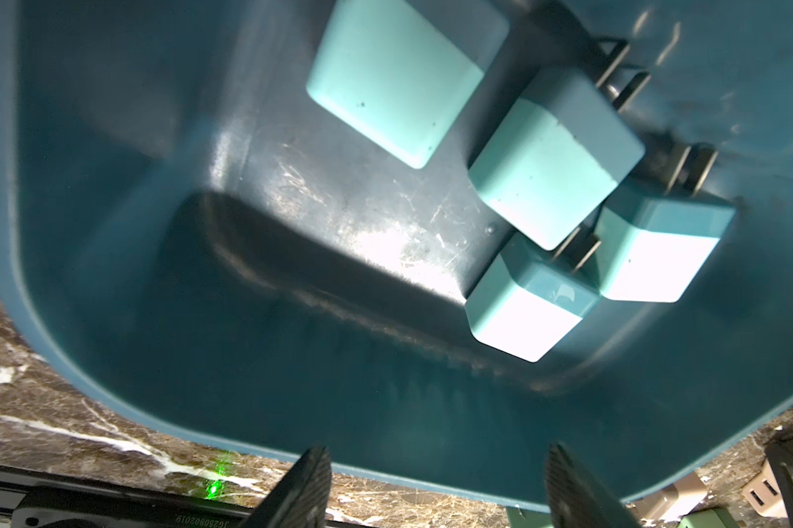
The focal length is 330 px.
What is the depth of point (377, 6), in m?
0.080
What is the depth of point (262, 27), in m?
0.101
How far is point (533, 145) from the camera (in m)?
0.103
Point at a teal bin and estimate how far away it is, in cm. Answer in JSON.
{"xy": [236, 271], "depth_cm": 13.3}
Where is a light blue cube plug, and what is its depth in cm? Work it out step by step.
Position in the image: (560, 152)
Edges: (507, 114), (604, 199)
Size in the image = sqrt((604 - 507)**2 + (199 - 114)**2) = 129 px
True size ~ 4.4 cm
Distance from the camera = focal length * true size / size in the image = 330 * 4.4 / 129 = 11.3 cm
